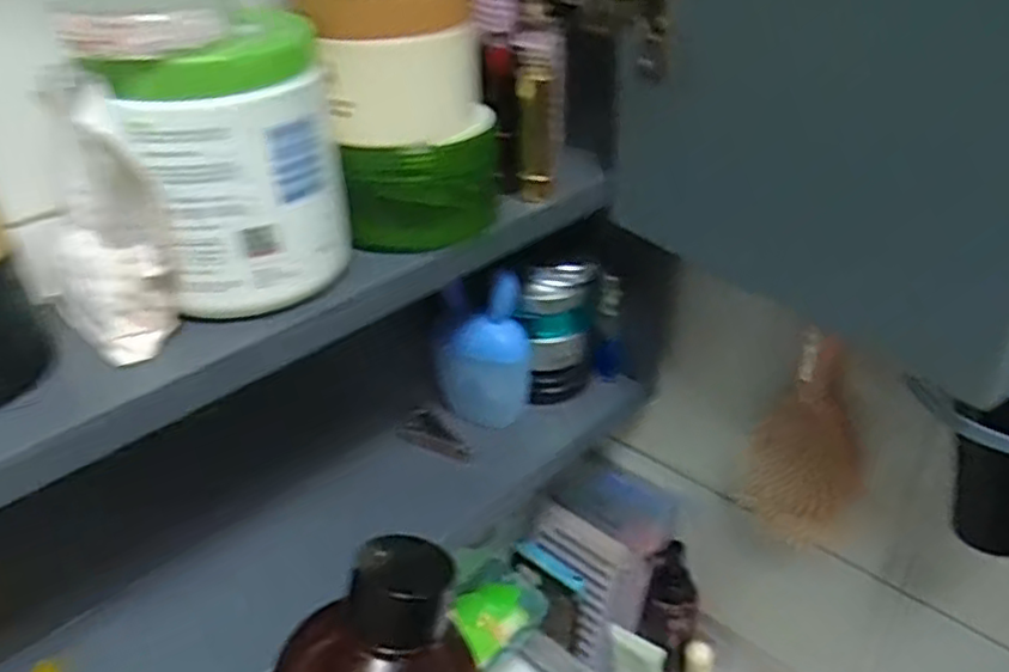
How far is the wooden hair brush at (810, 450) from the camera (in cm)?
52.9
